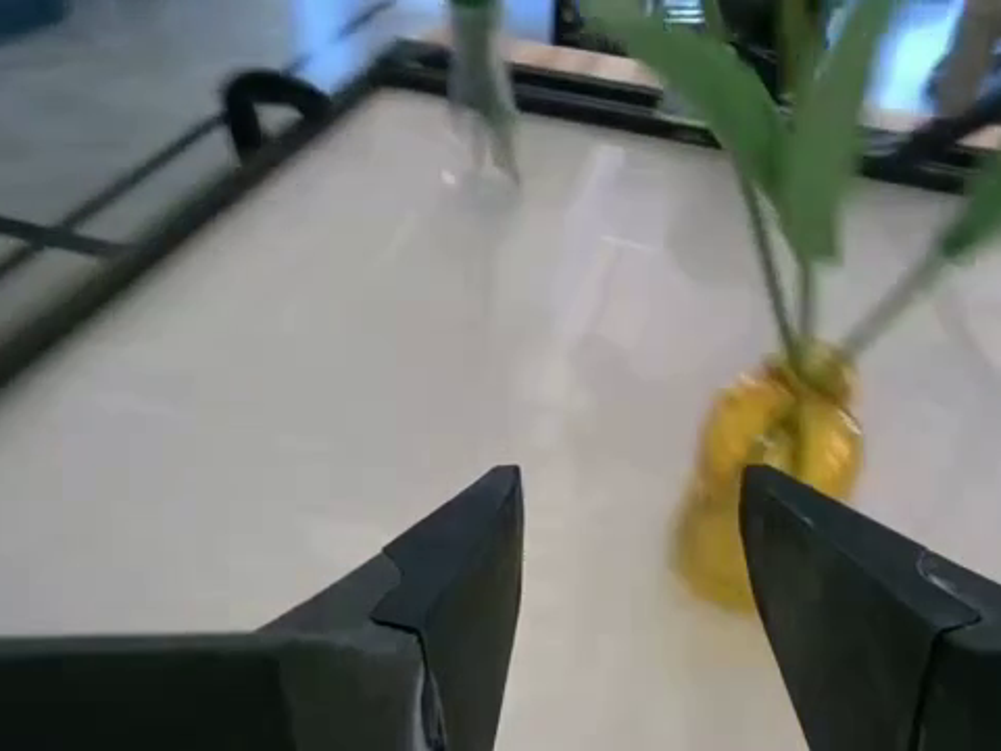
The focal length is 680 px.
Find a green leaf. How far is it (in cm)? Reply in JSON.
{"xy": [695, 61], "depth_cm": 12.7}
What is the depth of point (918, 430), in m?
0.409
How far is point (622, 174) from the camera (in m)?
0.594
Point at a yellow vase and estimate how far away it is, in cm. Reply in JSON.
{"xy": [774, 407], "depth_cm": 26.9}
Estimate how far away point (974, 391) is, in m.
0.436
